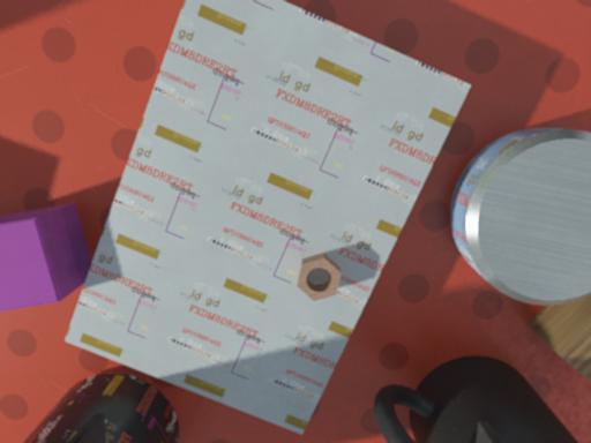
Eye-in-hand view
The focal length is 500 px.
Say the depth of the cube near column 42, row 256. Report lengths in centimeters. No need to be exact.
24 cm

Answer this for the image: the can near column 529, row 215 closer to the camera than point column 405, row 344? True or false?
true

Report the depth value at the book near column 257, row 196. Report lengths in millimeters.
242 mm

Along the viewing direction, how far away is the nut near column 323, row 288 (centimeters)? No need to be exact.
24 cm

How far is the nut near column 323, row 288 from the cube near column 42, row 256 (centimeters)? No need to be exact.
13 cm

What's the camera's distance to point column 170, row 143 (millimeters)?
238 mm

